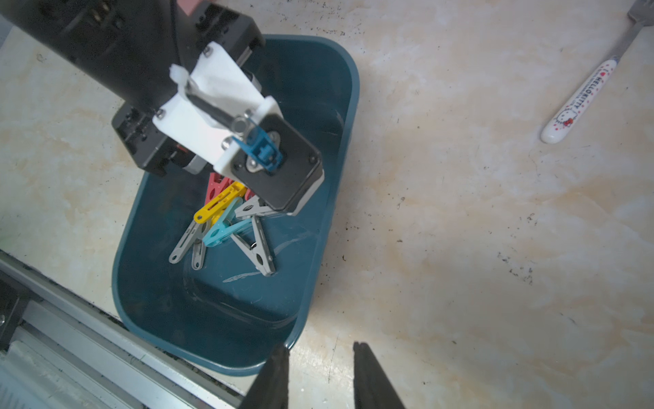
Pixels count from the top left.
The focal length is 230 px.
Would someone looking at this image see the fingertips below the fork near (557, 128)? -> yes
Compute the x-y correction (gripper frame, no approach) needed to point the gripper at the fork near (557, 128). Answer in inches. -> 7.2 in right, 2.5 in up
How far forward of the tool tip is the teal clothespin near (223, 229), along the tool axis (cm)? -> 13.5 cm
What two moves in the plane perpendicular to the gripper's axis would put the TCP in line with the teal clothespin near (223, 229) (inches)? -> 4.0 in left, 1.1 in down
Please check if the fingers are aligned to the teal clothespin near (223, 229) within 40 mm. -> no
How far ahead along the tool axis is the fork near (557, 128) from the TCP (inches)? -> 5.1 in
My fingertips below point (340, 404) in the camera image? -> no
